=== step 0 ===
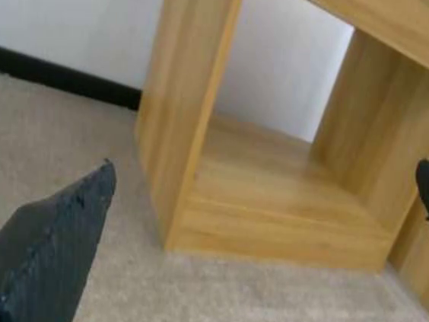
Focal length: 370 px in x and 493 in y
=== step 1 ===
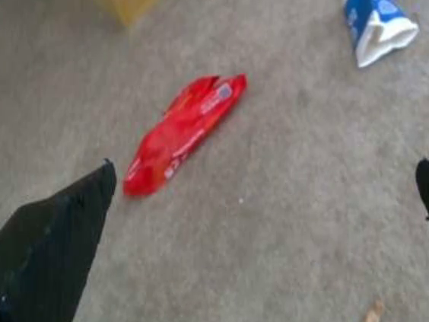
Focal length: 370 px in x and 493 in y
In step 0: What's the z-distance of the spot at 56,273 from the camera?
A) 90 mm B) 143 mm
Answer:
A)
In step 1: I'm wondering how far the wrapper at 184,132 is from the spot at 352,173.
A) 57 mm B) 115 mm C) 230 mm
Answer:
C)
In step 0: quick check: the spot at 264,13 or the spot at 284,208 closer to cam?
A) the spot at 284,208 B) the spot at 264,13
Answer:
A)
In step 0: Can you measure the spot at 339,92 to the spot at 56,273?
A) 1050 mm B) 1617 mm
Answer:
A)
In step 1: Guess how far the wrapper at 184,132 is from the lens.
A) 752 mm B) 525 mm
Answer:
B)
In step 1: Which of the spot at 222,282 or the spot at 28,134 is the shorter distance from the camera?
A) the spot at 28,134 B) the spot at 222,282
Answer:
B)
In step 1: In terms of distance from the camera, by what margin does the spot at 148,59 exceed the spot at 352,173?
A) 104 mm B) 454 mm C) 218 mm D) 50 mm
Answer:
C)
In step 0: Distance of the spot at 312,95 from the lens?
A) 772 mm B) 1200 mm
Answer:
B)
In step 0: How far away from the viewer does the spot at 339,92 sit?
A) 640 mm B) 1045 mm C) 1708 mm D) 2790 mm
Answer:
B)
